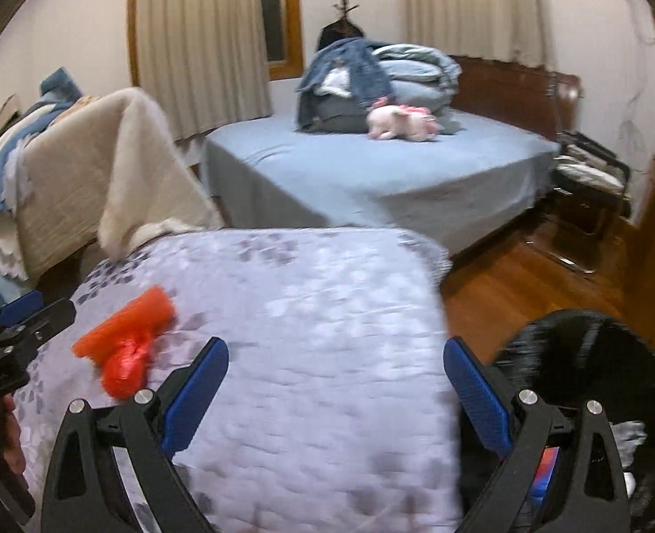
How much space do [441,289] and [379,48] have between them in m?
1.218

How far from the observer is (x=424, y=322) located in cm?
25.7

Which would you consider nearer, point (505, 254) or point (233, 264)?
point (233, 264)

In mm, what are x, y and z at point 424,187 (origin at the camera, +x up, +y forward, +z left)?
(216, 689, -264)

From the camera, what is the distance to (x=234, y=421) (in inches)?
7.63

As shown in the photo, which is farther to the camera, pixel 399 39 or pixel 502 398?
pixel 399 39

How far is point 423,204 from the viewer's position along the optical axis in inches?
28.06

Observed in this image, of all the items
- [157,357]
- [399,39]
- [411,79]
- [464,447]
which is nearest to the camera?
[464,447]

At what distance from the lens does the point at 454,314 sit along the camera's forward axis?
87.9 cm

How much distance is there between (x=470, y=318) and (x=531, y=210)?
1.160 metres

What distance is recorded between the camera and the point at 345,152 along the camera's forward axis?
0.871 metres

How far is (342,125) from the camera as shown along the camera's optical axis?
49.42 inches

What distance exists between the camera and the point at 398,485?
14.1 centimetres

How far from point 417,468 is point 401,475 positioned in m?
0.013

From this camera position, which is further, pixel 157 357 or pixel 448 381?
pixel 157 357

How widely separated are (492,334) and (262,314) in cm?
82.9

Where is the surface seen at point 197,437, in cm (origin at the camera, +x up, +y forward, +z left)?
(-14.4, 17.9, 11.2)

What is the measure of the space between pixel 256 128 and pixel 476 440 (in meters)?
1.754

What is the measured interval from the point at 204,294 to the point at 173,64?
7.705 feet

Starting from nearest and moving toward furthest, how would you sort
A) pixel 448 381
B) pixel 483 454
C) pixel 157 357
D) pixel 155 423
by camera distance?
pixel 155 423
pixel 483 454
pixel 448 381
pixel 157 357

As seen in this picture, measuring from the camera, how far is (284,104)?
2.322 m

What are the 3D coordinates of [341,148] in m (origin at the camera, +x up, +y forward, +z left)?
(0.427, 0.925, -0.047)

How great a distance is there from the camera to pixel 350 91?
1.102m
